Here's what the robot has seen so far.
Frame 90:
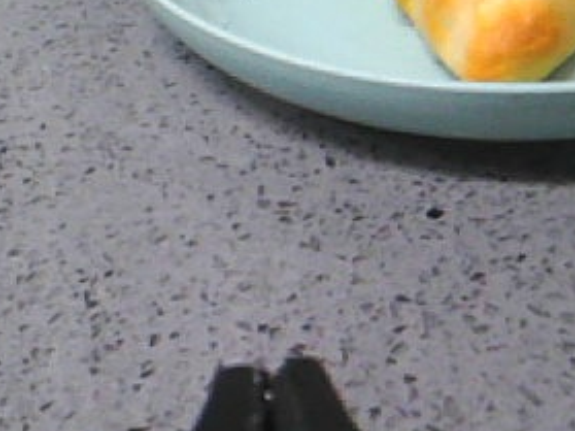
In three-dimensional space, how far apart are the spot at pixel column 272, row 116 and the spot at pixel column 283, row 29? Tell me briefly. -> My estimate is 3.4 cm.
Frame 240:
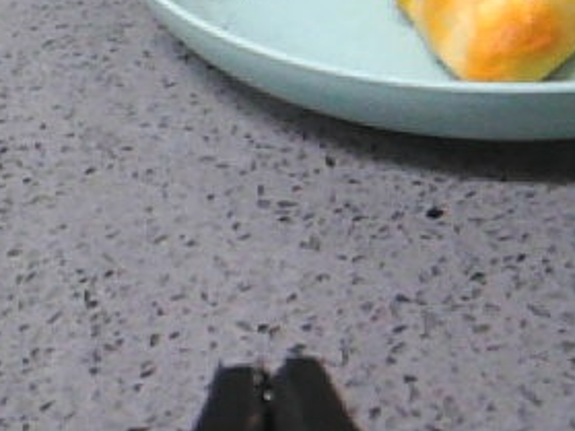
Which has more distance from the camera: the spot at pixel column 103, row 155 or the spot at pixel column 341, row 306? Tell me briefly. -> I think the spot at pixel column 103, row 155.
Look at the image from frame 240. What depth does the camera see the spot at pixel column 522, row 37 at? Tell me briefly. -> 21.3 cm.
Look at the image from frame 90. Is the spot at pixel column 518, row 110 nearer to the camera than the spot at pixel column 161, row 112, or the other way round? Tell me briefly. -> I'd say the spot at pixel column 518, row 110.
